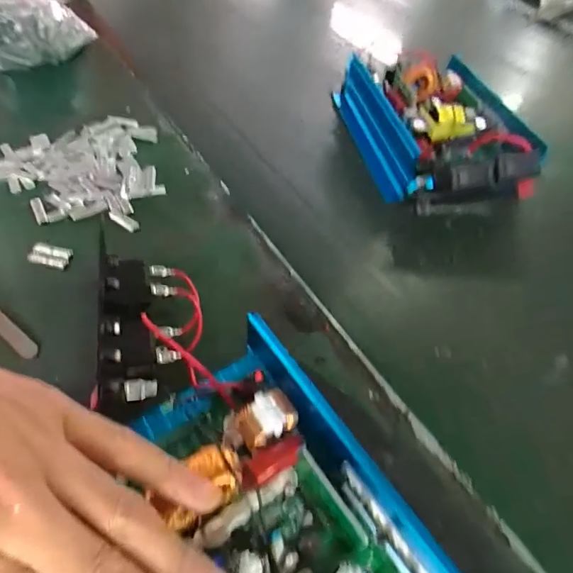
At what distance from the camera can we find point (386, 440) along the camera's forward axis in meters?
0.240

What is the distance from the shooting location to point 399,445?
238 mm

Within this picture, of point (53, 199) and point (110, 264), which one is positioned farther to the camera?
point (53, 199)

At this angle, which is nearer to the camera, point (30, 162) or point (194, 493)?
point (194, 493)

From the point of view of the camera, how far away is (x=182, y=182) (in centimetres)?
38.4

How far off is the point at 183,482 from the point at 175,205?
25.8cm

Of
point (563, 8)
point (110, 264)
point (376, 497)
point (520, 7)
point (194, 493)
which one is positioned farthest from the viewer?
point (520, 7)

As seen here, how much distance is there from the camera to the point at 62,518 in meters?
0.131

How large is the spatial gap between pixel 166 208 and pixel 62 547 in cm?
28.0

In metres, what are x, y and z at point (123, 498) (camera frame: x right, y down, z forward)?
(-0.057, 0.074, 0.143)

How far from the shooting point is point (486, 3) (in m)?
0.795

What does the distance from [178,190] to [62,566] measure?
1.005 feet

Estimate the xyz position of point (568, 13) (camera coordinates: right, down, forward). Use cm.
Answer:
(47.9, -46.3, 69.9)

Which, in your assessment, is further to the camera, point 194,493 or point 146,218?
point 146,218

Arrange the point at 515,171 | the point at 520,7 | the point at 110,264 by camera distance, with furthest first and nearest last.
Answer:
1. the point at 520,7
2. the point at 515,171
3. the point at 110,264

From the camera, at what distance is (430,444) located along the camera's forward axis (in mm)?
250

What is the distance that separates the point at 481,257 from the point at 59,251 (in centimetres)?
39.3

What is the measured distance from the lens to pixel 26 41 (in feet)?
1.530

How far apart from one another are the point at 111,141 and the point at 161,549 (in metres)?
0.383

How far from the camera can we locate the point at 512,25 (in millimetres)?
804

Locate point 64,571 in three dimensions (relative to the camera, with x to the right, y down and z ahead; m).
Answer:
(-0.068, 0.087, 0.126)

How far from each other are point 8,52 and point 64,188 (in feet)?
0.795

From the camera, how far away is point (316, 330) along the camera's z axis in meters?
0.291
